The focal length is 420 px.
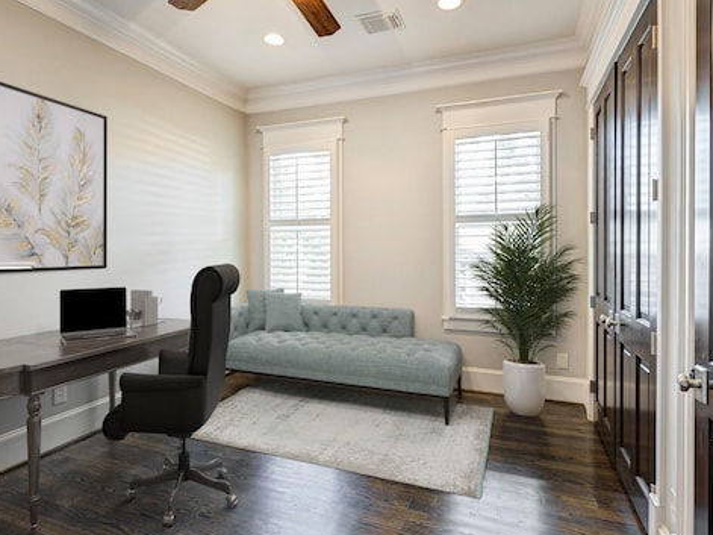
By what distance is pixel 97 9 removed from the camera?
2.96m

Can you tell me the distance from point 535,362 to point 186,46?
3.96 metres

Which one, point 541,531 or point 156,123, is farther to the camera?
point 156,123

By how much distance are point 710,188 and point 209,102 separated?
4.17 m

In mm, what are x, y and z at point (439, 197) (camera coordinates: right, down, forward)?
(799, -670, 4008)

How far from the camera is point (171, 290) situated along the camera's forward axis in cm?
383

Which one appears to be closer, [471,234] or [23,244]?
[23,244]

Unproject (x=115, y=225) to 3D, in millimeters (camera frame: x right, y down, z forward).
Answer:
(-1878, -333, 3270)

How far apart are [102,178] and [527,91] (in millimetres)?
3572

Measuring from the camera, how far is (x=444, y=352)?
11.4ft

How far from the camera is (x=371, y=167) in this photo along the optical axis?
168 inches

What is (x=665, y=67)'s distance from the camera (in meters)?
1.65

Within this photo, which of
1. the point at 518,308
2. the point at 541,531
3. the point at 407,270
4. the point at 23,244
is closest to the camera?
the point at 541,531

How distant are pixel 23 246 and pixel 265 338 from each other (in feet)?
6.49

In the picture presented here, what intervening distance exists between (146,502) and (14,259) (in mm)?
1677

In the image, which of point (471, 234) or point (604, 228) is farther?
point (471, 234)

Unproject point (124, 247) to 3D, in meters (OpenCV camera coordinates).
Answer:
(-1.85, -0.16, 3.36)

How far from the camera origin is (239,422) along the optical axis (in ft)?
10.6

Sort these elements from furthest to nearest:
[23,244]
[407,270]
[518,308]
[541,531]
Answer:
[407,270] > [518,308] > [23,244] > [541,531]

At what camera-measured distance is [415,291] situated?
4128 millimetres

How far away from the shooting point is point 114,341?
240cm

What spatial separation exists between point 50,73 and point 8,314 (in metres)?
1.59

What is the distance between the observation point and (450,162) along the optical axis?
394 cm
